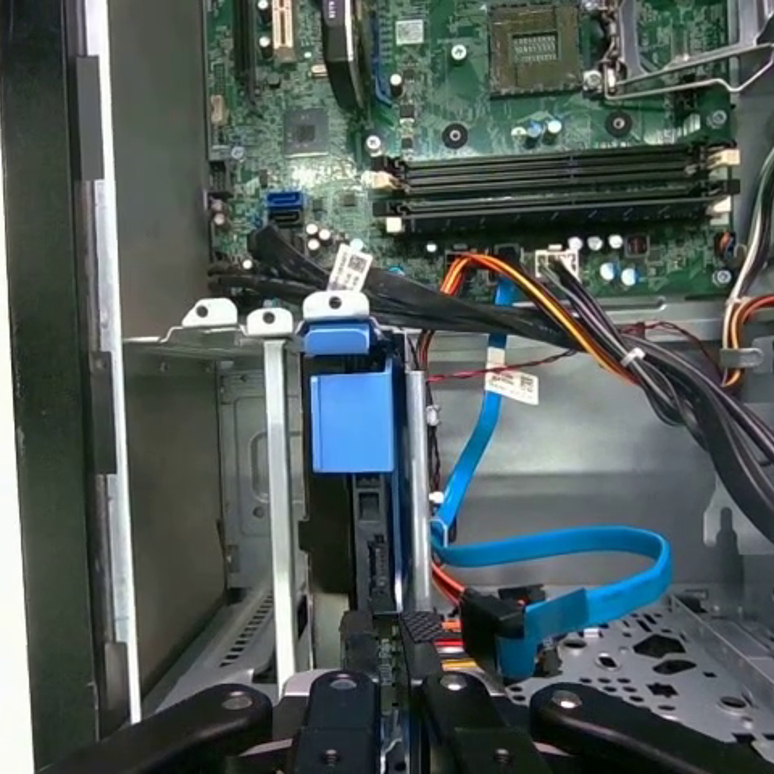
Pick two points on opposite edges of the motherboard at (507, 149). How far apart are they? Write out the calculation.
True size ≈ 23.8 cm
Endpoints: (212, 149), (732, 149)
Apparent size = 732 − 212 = 520 px
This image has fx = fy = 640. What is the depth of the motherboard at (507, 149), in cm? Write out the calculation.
Depth = focal length × true size ÷ apparent size = 640 × 23.8 ÷ 520 = 29.3 cm
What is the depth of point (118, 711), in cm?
16.8
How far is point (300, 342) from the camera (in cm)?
17.6
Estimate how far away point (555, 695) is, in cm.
10.9
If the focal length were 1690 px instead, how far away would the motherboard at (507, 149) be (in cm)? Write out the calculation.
Depth = focal length × true size ÷ apparent size = 1690 × 23.8 ÷ 520 = 77.3 cm
